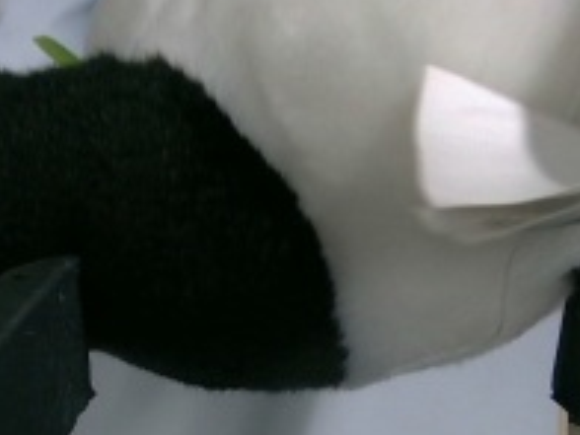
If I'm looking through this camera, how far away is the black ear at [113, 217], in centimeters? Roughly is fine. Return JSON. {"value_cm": 9}
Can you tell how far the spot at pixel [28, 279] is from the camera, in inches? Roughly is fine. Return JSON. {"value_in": 3}
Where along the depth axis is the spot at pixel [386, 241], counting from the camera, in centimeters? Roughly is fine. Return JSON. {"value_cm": 11}
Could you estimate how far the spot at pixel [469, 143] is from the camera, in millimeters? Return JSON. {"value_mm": 85}
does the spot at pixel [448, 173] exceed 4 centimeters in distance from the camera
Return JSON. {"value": true}
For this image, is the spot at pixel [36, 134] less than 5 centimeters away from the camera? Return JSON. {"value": false}
